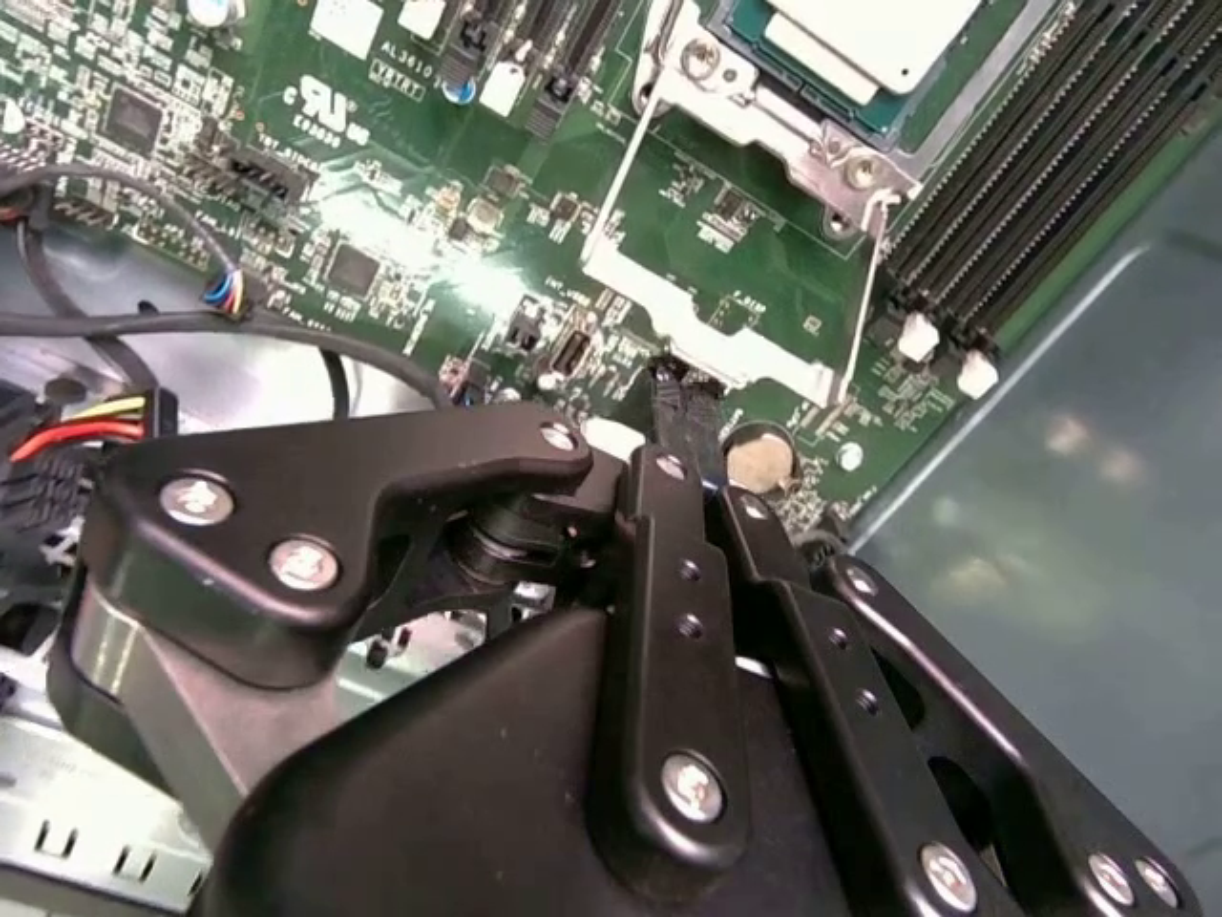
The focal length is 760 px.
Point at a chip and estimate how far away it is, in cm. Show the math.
Pixel: (134, 119)
Endpoints: (122, 143), (145, 99)
Span in the image = √((145 − 122)² + (143 − 99)²) = 50 px
True span ≈ 1.2 cm
Depth = focal length × true span ÷ span in the image = 760 × 1.2 ÷ 50 = 18.2 cm
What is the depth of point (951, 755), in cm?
10.3
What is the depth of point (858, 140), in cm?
17.4
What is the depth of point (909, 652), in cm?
11.1
